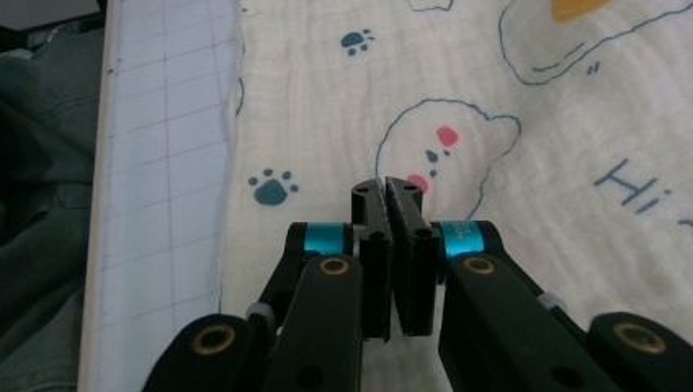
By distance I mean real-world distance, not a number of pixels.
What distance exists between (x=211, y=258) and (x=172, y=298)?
0.017 meters

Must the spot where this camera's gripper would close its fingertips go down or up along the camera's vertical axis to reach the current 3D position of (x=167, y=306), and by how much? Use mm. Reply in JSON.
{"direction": "down", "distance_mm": 28}

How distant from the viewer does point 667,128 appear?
0.123 m

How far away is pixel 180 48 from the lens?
0.171 meters

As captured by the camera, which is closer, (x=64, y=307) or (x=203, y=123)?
(x=203, y=123)

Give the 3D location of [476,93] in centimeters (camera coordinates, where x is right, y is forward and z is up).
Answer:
(5.1, 13.9, 4.0)

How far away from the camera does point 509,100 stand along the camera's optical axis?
0.445 feet

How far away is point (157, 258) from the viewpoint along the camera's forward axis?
0.392 ft

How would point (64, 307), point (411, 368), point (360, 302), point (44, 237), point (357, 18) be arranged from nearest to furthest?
point (360, 302)
point (411, 368)
point (357, 18)
point (64, 307)
point (44, 237)

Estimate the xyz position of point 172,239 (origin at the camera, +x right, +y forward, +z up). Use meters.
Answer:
(-0.060, 0.122, -0.015)

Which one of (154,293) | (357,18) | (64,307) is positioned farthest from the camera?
(64,307)

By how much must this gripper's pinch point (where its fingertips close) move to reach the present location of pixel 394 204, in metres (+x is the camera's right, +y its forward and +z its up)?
(0.004, -0.021, 0.004)

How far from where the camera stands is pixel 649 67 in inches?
5.37

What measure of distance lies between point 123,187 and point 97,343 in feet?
0.186

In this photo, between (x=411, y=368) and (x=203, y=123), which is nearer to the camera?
(x=411, y=368)

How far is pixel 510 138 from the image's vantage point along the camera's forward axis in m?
0.128

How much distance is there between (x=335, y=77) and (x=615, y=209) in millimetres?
112

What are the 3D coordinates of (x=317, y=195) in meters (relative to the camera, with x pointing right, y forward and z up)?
(-0.010, 0.125, 0.000)

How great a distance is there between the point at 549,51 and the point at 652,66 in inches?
1.45

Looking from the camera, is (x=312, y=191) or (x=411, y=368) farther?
(x=312, y=191)

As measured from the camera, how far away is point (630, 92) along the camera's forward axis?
132mm

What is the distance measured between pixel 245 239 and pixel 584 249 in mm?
106

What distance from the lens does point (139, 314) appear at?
11.1 centimetres

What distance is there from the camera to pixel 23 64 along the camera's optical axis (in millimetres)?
283

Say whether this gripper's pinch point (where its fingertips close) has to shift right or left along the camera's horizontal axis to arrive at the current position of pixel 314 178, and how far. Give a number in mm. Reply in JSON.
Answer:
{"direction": "left", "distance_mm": 20}

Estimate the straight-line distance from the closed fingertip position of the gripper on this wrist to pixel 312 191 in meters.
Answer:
0.026

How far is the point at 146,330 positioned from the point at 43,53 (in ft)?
1.005
